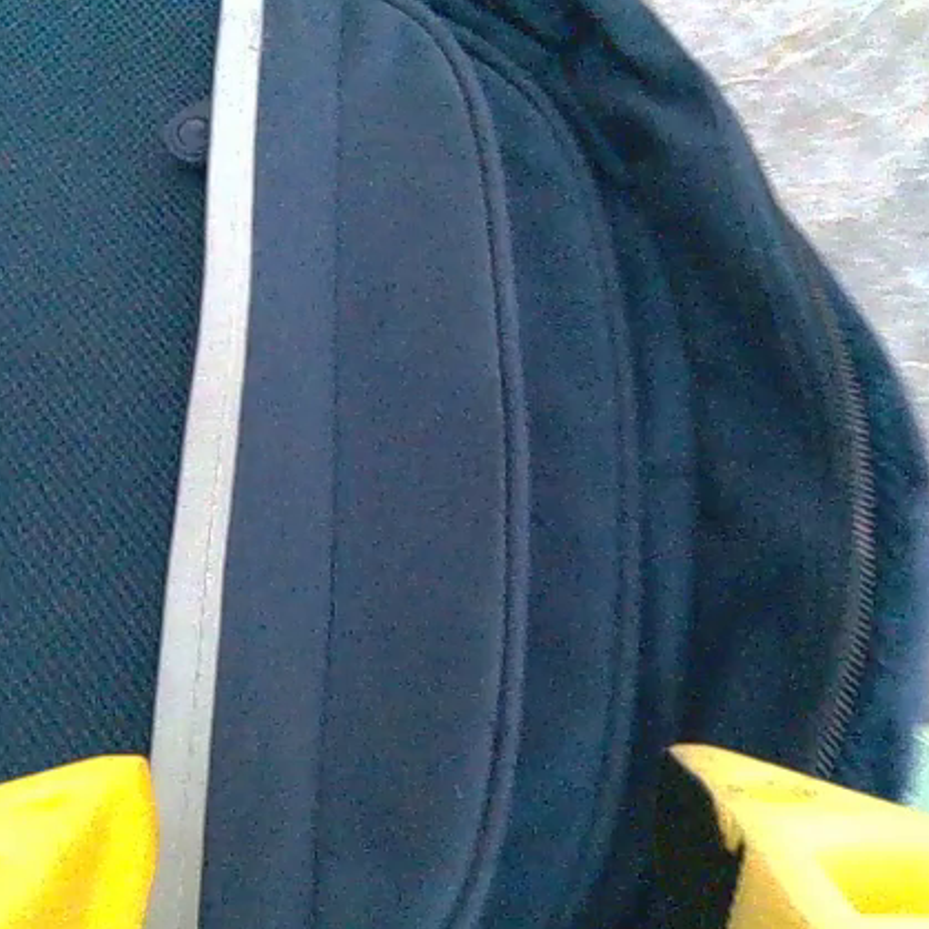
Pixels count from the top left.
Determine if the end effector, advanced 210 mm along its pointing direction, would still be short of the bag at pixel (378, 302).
No.
